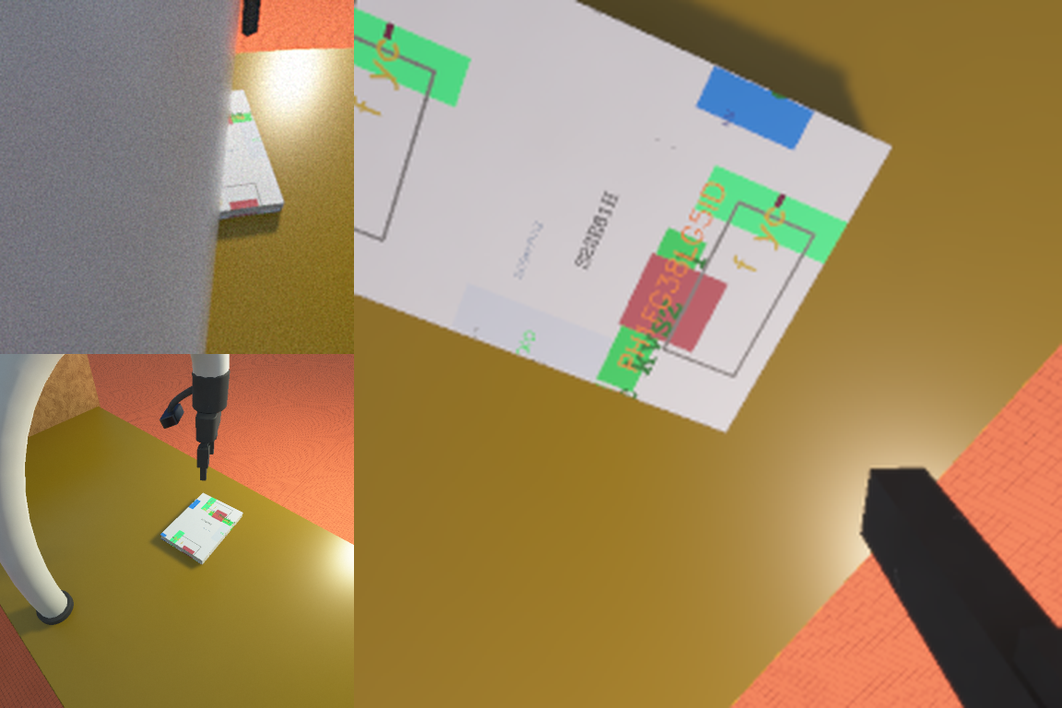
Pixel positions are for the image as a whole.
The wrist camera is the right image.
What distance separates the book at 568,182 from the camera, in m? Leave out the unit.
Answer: 0.321
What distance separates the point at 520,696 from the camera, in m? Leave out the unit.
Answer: 0.486
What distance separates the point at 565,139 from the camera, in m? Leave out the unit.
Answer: 0.313
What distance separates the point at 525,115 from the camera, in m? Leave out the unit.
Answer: 0.306
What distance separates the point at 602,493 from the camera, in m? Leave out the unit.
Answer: 0.423
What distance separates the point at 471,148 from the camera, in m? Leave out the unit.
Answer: 0.308
